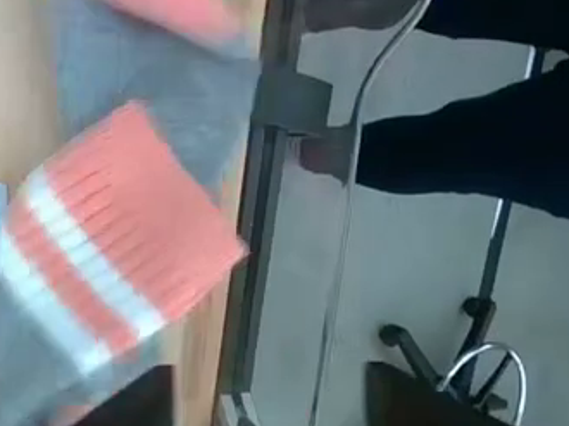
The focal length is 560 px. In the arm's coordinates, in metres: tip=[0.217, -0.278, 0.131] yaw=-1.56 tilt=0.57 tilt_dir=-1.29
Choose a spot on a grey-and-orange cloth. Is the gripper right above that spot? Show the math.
Grey-and-orange cloth: at (93, 281)
Spot straight below the gripper: (72, 283)
Error right in the image ≈ 0.009 m
Error up in the image ≈ 0.000 m
Image right, in the arm's axes = (cos(yaw), sin(yaw)) = (cos(-1.56), sin(-1.56)) = (0.011, -1.000)
Image up, in the arm's axes = (-sin(yaw), cos(yaw)) = (1.000, 0.011)
Move = error right × image right + error up × image up = 0.009 × (0.011, -1.000) + 0.000 × (1.000, 0.011) = (0.000, -0.009) m
Target = tip + move = (0.217, -0.278) + (0.000, -0.009) = (0.217, -0.287) m
Length of the move = √(0.000² + (-0.009)²) = 0.009 m
Lined up (within 0.02 m)? 0.009 < 0.02, so yes
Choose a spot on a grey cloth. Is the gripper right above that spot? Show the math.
Grey cloth: at (128, 62)
Spot straight below the gripper: (72, 283)
Error right in the image ≈ 0.030 m
Error up in the image ≈ 0.087 m
Image right, in the arm's axes = (cos(yaw), sin(yaw)) = (cos(-1.56), sin(-1.56)) = (0.011, -1.000)
Image up, in the arm's axes = (-sin(yaw), cos(yaw)) = (1.000, 0.011)
Move = error right × image right + error up × image up = 0.030 × (0.011, -1.000) + 0.087 × (1.000, 0.011) = (0.087, -0.029) m
Target = tip + move = (0.217, -0.278) + (0.087, -0.029) = (0.304, -0.307) m
Length of the move = √(0.087² + (-0.029)²) = 0.092 m
Lined up (within 0.02 m)? 0.092 ≥ 0.02, so no
